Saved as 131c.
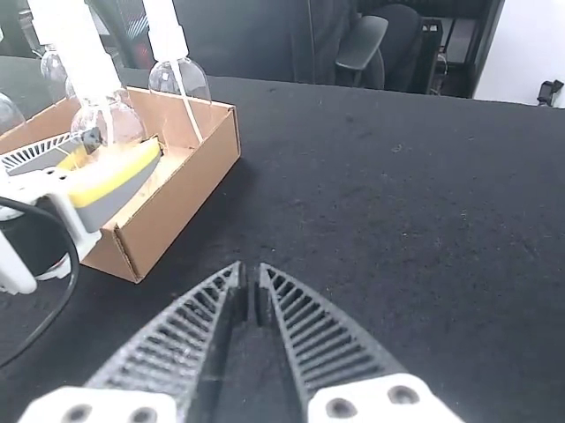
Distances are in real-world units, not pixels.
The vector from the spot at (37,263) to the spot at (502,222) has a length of 279 millimeters.
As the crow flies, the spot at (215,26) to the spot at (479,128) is 459 millimeters.
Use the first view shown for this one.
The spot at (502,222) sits 279 millimeters from the camera.
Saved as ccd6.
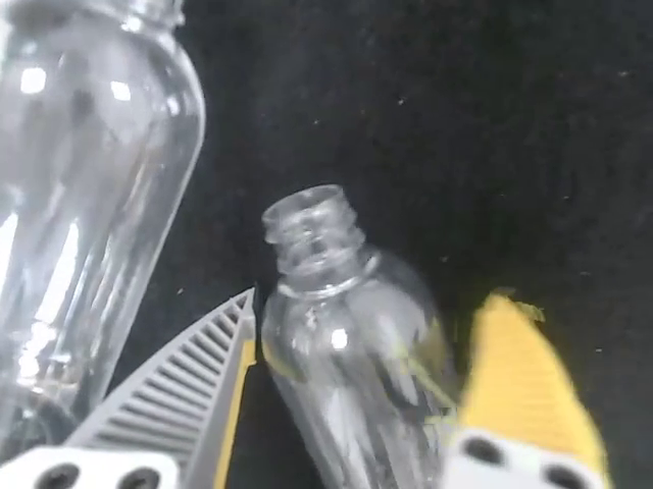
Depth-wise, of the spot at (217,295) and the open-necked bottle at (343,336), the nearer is the open-necked bottle at (343,336).
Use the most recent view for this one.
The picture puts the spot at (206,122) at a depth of 118 millimeters.
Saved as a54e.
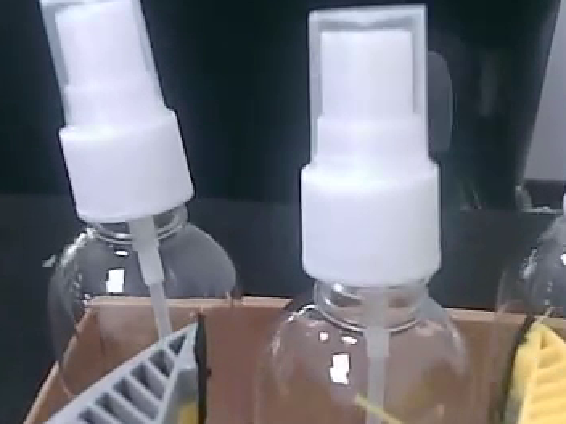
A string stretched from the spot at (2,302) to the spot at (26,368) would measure 42 millimeters.
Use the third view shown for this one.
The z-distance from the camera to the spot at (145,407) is 99 millimeters.
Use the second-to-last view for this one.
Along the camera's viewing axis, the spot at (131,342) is 130 millimeters out.
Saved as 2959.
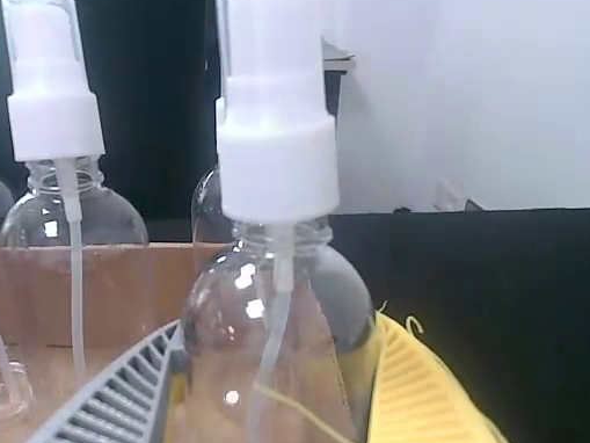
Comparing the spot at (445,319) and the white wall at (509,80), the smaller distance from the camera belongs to the spot at (445,319).
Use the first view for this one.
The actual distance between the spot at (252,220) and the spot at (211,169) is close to 58 millimeters.
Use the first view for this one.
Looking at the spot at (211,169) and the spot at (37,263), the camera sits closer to the spot at (37,263).
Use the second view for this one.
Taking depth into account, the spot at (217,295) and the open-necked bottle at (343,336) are 42 millimeters apart.
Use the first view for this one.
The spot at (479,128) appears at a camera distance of 357 millimeters.
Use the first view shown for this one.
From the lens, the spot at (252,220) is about 297 millimeters away.
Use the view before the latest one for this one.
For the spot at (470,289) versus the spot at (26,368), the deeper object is the spot at (470,289).
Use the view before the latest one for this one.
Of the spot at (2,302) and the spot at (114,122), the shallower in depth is the spot at (114,122).
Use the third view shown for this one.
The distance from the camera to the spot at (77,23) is 125 millimeters.
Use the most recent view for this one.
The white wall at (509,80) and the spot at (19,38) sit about 1167 millimeters from each other.
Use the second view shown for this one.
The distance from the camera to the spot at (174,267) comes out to 126 millimeters.
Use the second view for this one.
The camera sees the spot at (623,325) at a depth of 151 millimeters.
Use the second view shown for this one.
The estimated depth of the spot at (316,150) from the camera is 123 millimeters.
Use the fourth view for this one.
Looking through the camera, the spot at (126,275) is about 164 millimeters away.
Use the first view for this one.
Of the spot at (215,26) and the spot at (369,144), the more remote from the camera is the spot at (215,26).
